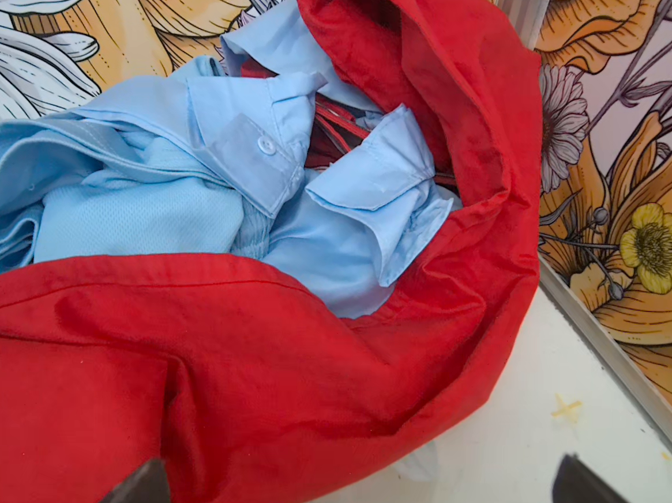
Would the gripper have to move left or right to meet the red garment at <84, 366>? left
What's the approach distance from the fingertips to the red garment at <84, 366>? A rough figure will do. Say it as you would aloud. seven centimetres
